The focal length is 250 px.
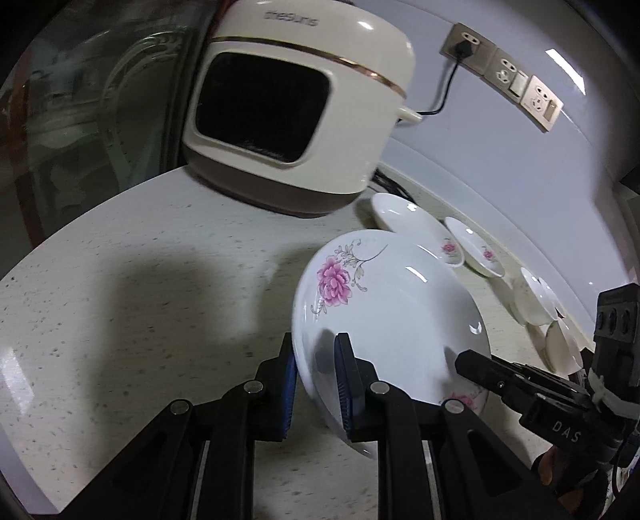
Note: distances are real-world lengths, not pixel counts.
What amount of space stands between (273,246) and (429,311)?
0.448ft

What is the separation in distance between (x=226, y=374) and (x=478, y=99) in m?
0.518

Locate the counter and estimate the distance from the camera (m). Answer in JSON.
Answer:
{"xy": [120, 280], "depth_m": 0.125}

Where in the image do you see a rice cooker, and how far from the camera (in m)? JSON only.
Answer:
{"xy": [296, 100], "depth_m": 0.145}

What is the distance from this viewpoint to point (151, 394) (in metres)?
0.092

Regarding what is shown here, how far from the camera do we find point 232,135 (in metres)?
0.167

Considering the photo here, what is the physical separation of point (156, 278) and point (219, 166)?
112 millimetres

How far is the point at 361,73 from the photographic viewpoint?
136 mm

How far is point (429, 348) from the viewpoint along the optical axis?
0.516 feet

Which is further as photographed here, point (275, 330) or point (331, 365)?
point (275, 330)

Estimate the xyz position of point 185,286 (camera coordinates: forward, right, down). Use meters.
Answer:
(0.145, -0.086, 0.008)

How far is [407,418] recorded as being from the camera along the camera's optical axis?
2.43 inches

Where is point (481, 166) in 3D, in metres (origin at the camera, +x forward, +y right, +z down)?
(0.351, 0.303, -0.198)

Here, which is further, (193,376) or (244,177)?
(244,177)

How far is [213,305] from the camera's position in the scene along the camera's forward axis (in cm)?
14.5

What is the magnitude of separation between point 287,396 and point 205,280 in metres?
0.107

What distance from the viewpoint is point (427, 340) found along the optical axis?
16.1 centimetres

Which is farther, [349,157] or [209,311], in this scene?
[349,157]

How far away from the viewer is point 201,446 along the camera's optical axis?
0.201ft

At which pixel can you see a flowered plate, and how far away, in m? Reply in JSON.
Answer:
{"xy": [384, 316], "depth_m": 0.160}
